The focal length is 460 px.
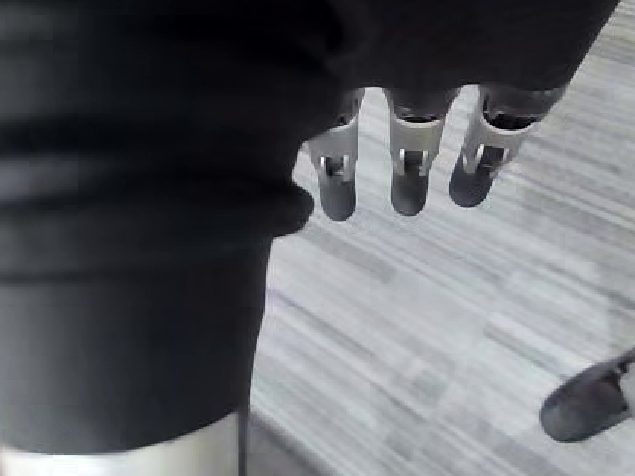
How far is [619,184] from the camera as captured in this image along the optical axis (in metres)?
0.52

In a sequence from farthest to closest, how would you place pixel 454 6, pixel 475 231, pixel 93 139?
pixel 475 231, pixel 454 6, pixel 93 139

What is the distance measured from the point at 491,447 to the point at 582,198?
1.081 feet

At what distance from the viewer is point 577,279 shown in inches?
20.63

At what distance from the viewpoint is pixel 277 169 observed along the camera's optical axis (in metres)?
0.06

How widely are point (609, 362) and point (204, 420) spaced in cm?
55.1

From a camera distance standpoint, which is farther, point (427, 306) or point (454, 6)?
point (427, 306)

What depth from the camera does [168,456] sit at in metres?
0.06

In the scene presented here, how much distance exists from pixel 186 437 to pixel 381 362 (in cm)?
60.7

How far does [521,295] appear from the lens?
55.4 cm

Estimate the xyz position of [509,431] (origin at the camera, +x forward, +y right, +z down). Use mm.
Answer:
(529, 240, 241)

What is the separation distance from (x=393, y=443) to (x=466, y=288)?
9.48 inches

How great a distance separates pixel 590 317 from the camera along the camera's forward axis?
1.671 ft

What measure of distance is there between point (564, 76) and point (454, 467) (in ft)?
1.88

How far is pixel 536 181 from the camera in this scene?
57.1 centimetres

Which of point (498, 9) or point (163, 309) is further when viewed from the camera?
point (498, 9)

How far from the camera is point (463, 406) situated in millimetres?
565

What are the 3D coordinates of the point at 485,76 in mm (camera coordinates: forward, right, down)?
(103, 37, -35)

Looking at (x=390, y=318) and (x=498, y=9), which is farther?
(x=390, y=318)

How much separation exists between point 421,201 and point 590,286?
0.43 meters

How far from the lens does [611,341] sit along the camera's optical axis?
0.49 metres

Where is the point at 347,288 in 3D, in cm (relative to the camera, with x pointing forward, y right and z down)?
(68.9, 4.7, 7.6)

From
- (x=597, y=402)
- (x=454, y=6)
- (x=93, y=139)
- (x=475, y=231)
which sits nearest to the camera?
(x=93, y=139)
